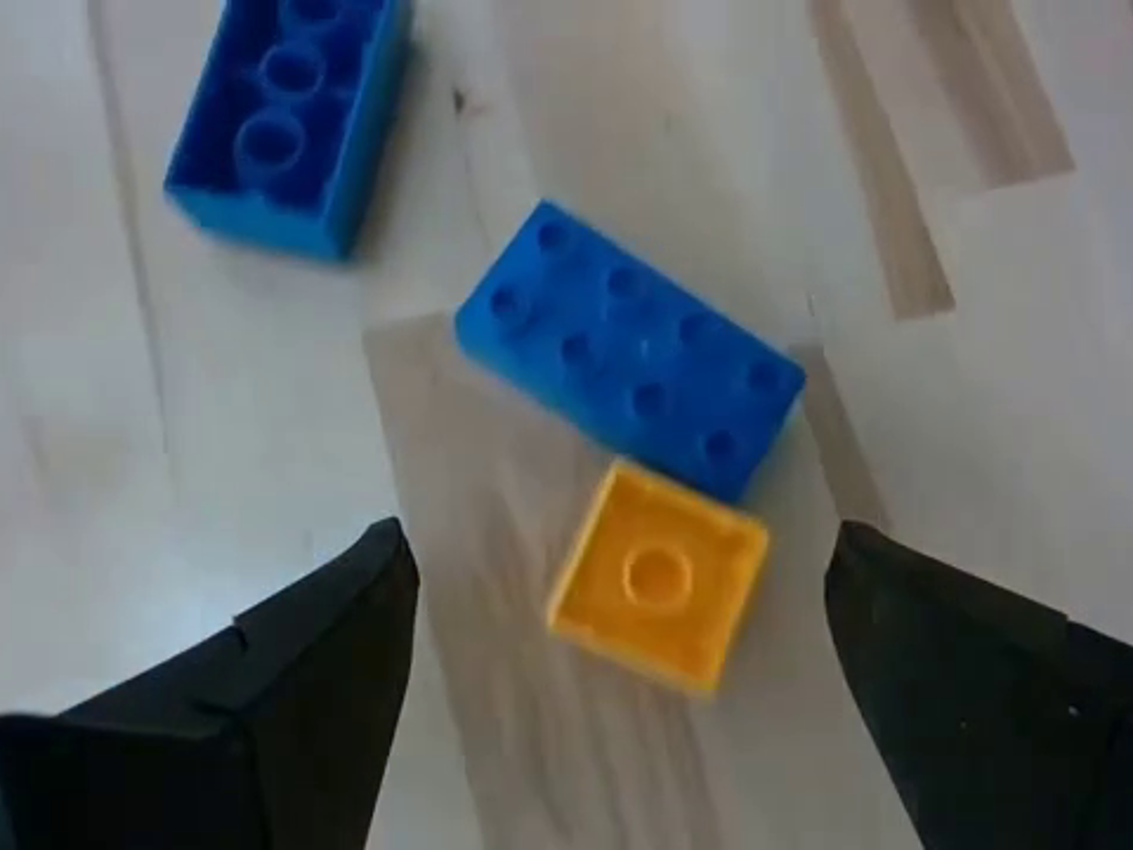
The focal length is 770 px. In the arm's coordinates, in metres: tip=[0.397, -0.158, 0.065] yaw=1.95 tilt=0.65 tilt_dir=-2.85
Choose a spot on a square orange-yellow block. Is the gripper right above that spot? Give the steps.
Square orange-yellow block: pixel (669, 551)
Going straight down, the gripper lands at: (593, 585)
Error right in the picture ~ 0.013 m
Error up in the picture ~ 0.007 m
Picture right, in the arm's axes = (cos(yaw), sin(yaw)) = (cos(1.95), sin(1.95)) = (-0.370, 0.929)
Picture up, in the arm's axes = (-sin(yaw), cos(yaw)) = (-0.929, -0.370)
Move = error right * picture right + error up * picture up = 0.013 * (-0.370, 0.929) + 0.007 * (-0.929, -0.370) = (-0.011, 0.009) m
Target = tip + move = (0.397, -0.158) + (-0.011, 0.009) = (0.386, -0.149) m
Distance to move = sqrt((-0.011)**2 + 0.009**2) = 0.014 m
Lined up (within 0.02 m)? 0.014 < 0.02, so yes
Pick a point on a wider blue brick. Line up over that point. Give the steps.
Wider blue brick: pixel (600, 338)
Going straight down, the gripper lands at: (593, 585)
Error right in the picture ~ 0.001 m
Error up in the picture ~ 0.046 m
Picture right, in the arm's axes = (cos(yaw), sin(yaw)) = (cos(1.95), sin(1.95)) = (-0.370, 0.929)
Picture up, in the arm's axes = (-sin(yaw), cos(yaw)) = (-0.929, -0.370)
Move = error right * picture right + error up * picture up = 0.001 * (-0.370, 0.929) + 0.046 * (-0.929, -0.370) = (-0.043, -0.016) m
Target = tip + move = (0.397, -0.158) + (-0.043, -0.016) = (0.354, -0.174) m
Distance to move = sqrt((-0.043)**2 + (-0.016)**2) = 0.046 m
Lined up to begin with (within 0.02 m)? 0.046 >= 0.02, so no
